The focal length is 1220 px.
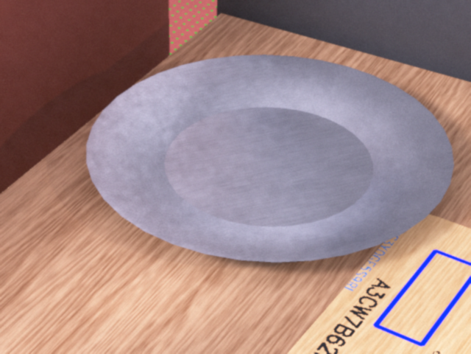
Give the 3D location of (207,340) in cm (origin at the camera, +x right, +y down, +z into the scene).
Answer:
(-1.6, 9.7, 72.3)

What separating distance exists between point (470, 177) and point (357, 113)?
0.335ft

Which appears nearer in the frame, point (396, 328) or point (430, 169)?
point (396, 328)

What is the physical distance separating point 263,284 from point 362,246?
2.61 inches

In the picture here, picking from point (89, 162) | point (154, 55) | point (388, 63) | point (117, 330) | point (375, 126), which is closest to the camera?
point (117, 330)

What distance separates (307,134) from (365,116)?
0.153ft

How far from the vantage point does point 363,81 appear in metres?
0.935

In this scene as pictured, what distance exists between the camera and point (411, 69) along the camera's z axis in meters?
0.984

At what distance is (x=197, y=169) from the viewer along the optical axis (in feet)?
2.818

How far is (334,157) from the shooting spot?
0.873 metres

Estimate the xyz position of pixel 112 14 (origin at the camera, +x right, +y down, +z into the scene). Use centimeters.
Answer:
(-10.3, -13.5, 101.7)

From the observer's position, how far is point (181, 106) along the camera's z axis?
91.6 cm

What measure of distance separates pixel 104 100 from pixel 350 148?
260mm

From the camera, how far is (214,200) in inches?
32.62

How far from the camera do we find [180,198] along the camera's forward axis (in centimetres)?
82.9

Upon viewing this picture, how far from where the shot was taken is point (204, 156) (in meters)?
0.872

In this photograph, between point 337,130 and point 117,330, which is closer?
point 117,330
